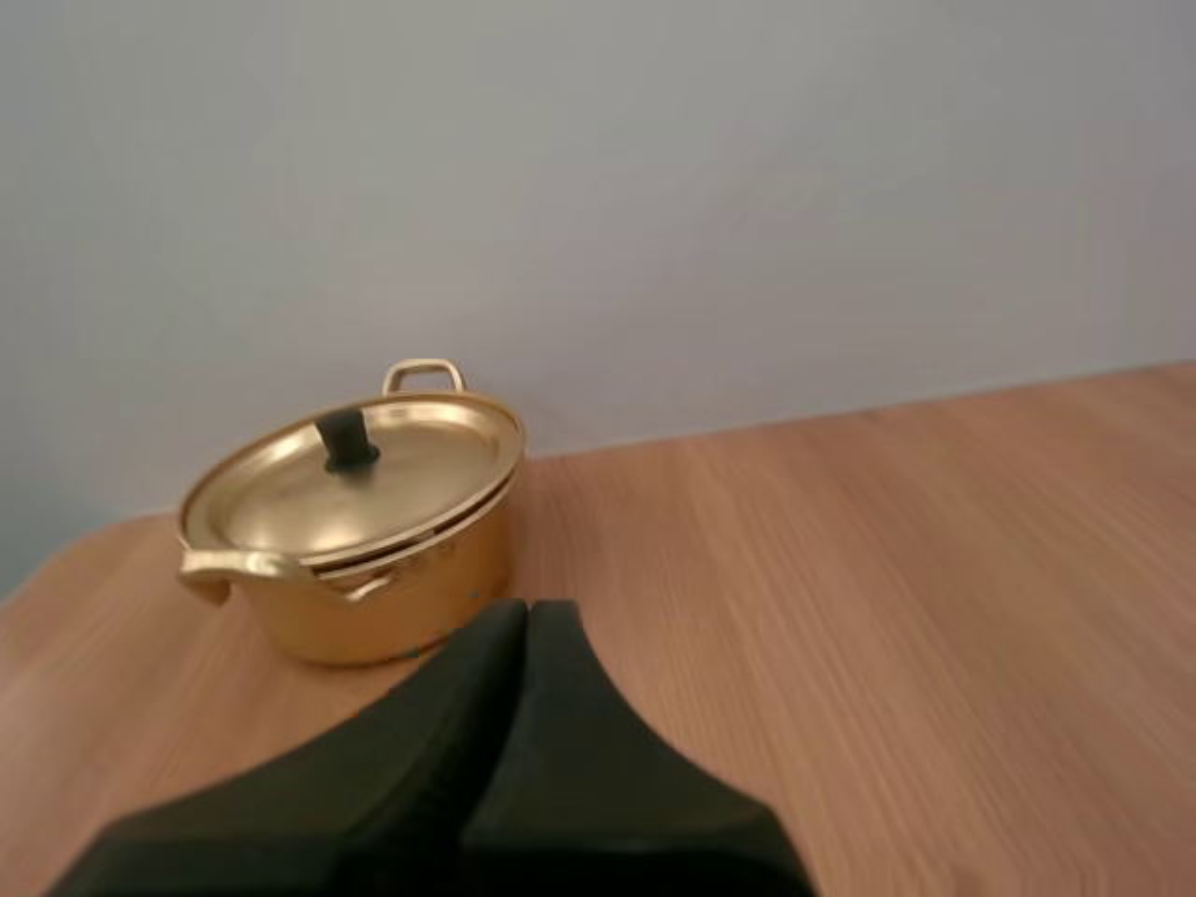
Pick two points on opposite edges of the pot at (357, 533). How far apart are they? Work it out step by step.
Real size ≈ 13.9 cm
Edge pixels: (247, 597), (524, 445)
Size in pixels = √((524 − 247)² + (597 − 445)²) = 316 px
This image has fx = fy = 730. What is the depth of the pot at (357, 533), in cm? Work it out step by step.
Distance from the camera = focal length × real size / size in pixels = 730 × 13.9 / 316 = 32.1 cm
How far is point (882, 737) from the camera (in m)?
0.27
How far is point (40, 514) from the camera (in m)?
0.51
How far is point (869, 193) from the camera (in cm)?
44.5
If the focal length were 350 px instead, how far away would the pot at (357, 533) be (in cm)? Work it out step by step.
Distance from the camera = focal length × real size / size in pixels = 350 × 13.9 / 316 = 15.4 cm
